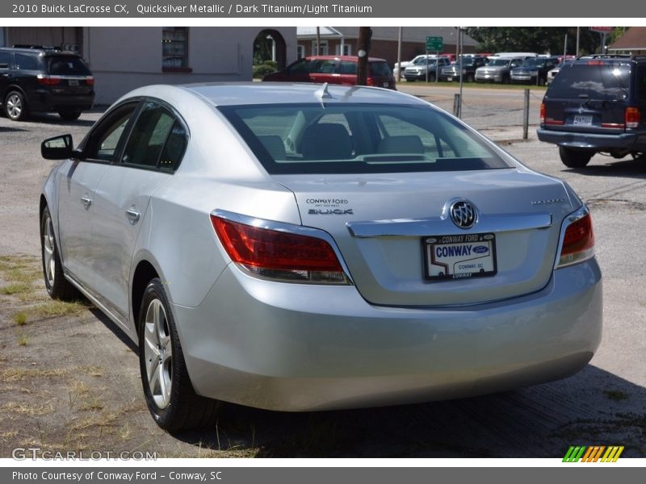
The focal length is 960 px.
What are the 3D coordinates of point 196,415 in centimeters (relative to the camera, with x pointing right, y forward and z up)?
(-57, 434, -78)

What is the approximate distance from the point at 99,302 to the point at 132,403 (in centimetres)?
93

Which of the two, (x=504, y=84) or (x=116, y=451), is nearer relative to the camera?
(x=116, y=451)

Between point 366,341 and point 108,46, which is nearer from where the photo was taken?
point 366,341

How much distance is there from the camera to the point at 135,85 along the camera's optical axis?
31562mm

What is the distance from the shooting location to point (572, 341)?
418 centimetres

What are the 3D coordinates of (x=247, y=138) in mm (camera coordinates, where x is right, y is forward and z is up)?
(-346, 4410, 476)

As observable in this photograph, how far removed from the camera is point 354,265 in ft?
12.4

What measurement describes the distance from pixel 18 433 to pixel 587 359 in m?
2.63

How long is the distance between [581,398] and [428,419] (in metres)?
0.91

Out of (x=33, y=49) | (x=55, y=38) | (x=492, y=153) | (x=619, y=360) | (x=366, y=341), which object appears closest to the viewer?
(x=366, y=341)

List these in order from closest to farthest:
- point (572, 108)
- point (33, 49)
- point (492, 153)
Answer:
point (492, 153)
point (572, 108)
point (33, 49)

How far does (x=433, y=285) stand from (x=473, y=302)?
194 mm

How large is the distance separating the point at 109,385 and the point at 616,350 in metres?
3.06

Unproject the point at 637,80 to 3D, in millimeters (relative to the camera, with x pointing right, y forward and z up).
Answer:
(4804, 14695, 2473)

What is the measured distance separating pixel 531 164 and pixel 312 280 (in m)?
13.3

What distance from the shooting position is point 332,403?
3.84m

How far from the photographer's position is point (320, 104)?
16.0 ft

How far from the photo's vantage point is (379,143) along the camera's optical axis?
4719 mm

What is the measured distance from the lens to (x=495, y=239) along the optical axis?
4.00 m

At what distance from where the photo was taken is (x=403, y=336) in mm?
3779

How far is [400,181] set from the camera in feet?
13.4

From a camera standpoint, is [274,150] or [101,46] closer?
[274,150]
